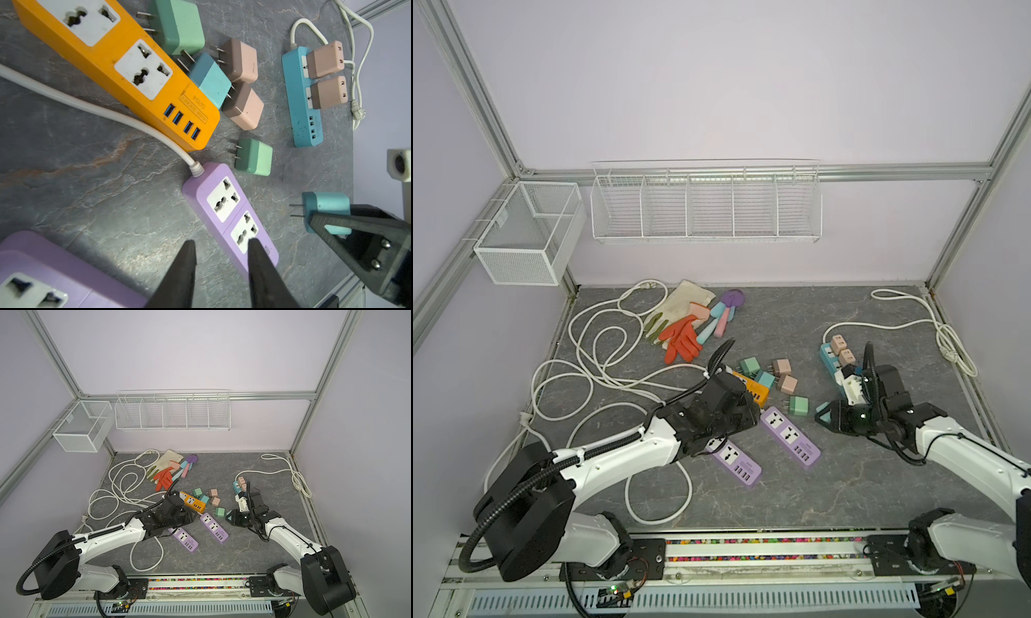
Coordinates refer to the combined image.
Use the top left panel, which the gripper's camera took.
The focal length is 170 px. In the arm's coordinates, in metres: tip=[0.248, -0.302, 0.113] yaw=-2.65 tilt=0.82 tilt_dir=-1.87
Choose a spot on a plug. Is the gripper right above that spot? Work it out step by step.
Plug: at (325, 203)
Spot straight below the gripper: (156, 212)
Error right in the image ≈ 0.154 m
Error up in the image ≈ 0.004 m
Image right, in the arm's axes = (cos(yaw), sin(yaw)) = (cos(-2.65), sin(-2.65)) = (-0.882, -0.472)
Image up, in the arm's axes = (-sin(yaw), cos(yaw)) = (0.472, -0.882)
Move = error right · image right + error up · image up = 0.154 · (-0.882, -0.472) + 0.004 · (0.472, -0.882) = (-0.134, -0.076) m
Goal = tip + move = (0.248, -0.302) + (-0.134, -0.076) = (0.114, -0.378) m
Distance to move = √((-0.134)² + (-0.076)²) = 0.154 m
Lined up (within 0.02 m)? 0.154 ≥ 0.02, so no
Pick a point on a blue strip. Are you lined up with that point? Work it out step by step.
Blue strip: at (302, 107)
Spot straight below the gripper: (156, 212)
Error right in the image ≈ 0.233 m
Error up in the image ≈ 0.136 m
Image right, in the arm's axes = (cos(yaw), sin(yaw)) = (cos(-2.65), sin(-2.65)) = (-0.882, -0.472)
Image up, in the arm's axes = (-sin(yaw), cos(yaw)) = (0.472, -0.882)
Move = error right · image right + error up · image up = 0.233 · (-0.882, -0.472) + 0.136 · (0.472, -0.882) = (-0.141, -0.230) m
Goal = tip + move = (0.248, -0.302) + (-0.141, -0.230) = (0.107, -0.532) m
Distance to move = √((-0.141)² + (-0.230)²) = 0.270 m
Lined up (within 0.02 m)? 0.270 ≥ 0.02, so no
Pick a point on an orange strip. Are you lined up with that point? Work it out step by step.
Orange strip: at (118, 66)
Spot straight below the gripper: (156, 212)
Error right in the image ≈ -0.042 m
Error up in the image ≈ 0.113 m
Image right, in the arm's axes = (cos(yaw), sin(yaw)) = (cos(-2.65), sin(-2.65)) = (-0.882, -0.472)
Image up, in the arm's axes = (-sin(yaw), cos(yaw)) = (0.472, -0.882)
Move = error right · image right + error up · image up = -0.042 · (-0.882, -0.472) + 0.113 · (0.472, -0.882) = (0.090, -0.080) m
Goal = tip + move = (0.248, -0.302) + (0.090, -0.080) = (0.338, -0.382) m
Distance to move = √(0.090² + (-0.080)²) = 0.120 m
Lined up (within 0.02 m)? 0.120 ≥ 0.02, so no
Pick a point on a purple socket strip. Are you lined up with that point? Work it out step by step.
Purple socket strip: at (225, 202)
Spot straight below the gripper: (156, 212)
Error right in the image ≈ 0.062 m
Error up in the image ≈ 0.008 m
Image right, in the arm's axes = (cos(yaw), sin(yaw)) = (cos(-2.65), sin(-2.65)) = (-0.882, -0.472)
Image up, in the arm's axes = (-sin(yaw), cos(yaw)) = (0.472, -0.882)
Move = error right · image right + error up · image up = 0.062 · (-0.882, -0.472) + 0.008 · (0.472, -0.882) = (-0.051, -0.036) m
Goal = tip + move = (0.248, -0.302) + (-0.051, -0.036) = (0.197, -0.338) m
Distance to move = √((-0.051)² + (-0.036)²) = 0.062 m
Lined up (within 0.02 m)? 0.062 ≥ 0.02, so no
